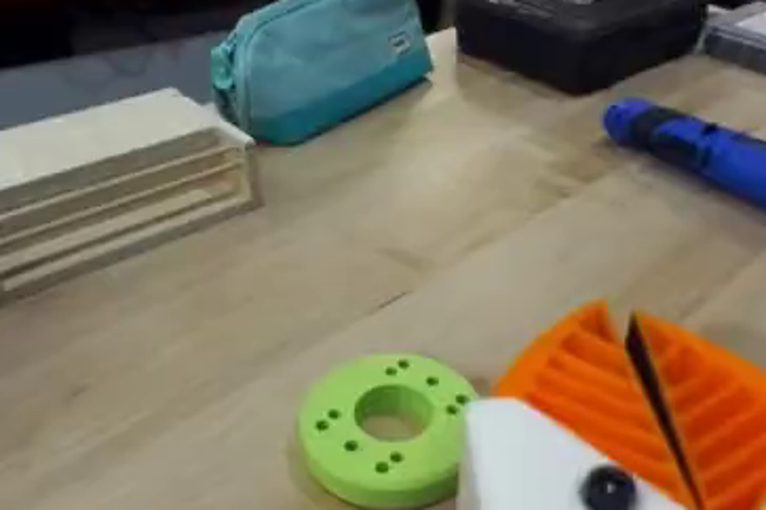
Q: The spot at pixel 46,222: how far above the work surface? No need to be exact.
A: roughly 3 cm
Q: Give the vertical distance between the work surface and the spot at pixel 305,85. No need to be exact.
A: roughly 4 cm
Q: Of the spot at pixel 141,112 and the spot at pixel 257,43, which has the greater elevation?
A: the spot at pixel 257,43
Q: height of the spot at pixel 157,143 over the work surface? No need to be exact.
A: roughly 5 cm
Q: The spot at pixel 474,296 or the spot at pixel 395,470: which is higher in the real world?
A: the spot at pixel 395,470
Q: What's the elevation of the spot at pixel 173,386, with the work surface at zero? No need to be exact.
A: roughly 0 cm
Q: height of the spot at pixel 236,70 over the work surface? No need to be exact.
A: roughly 6 cm
